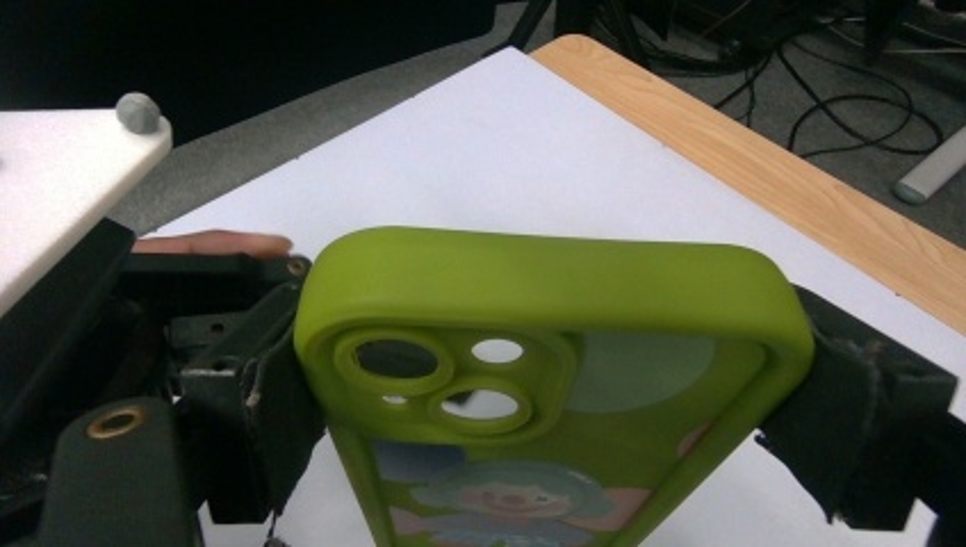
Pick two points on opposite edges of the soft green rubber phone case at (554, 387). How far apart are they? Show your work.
Physical size ≈ 7.3 cm
Opposite edges: (310, 387), (793, 387)
Size in the image = 793 - 310 = 483 px
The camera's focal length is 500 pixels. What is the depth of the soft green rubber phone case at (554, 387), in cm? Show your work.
Distance from the camera = focal length * physical size / size in the image = 500 * 7.3 / 483 = 7.6 cm
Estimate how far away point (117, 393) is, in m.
0.100
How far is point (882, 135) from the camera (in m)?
1.313
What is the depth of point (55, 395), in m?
0.098
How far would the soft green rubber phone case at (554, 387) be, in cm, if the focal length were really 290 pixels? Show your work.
Distance from the camera = focal length * physical size / size in the image = 290 * 7.3 / 483 = 4.4 cm
